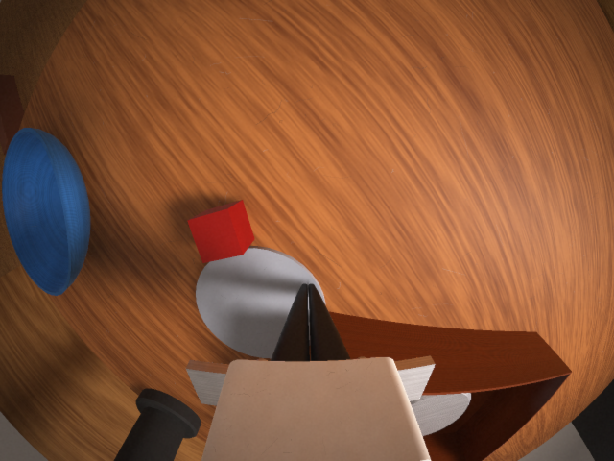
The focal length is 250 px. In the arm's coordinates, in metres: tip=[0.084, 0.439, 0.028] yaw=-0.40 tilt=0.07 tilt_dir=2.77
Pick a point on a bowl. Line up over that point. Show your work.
Bowl: at (45, 208)
Spot straight below the gripper: (308, 288)
Error right in the picture: about -0.266 m
Error up in the picture: about 0.061 m
Picture right, in the arm's axes = (cos(yaw), sin(yaw)) = (cos(-0.40), sin(-0.40)) = (0.921, -0.389)
Picture up, in the arm's axes = (-sin(yaw), cos(yaw)) = (0.389, 0.921)
Move = error right * picture right + error up * picture up = -0.266 * (0.921, -0.389) + 0.061 * (0.389, 0.921) = (-0.221, 0.160) m
New position = tip + move = (0.084, 0.439) + (-0.221, 0.160) = (-0.137, 0.599) m
Distance to move = sqrt((-0.221)^2 + 0.160^2) = 0.273 m
Lined up already (within 0.02 m)? 0.273 >= 0.02, so no
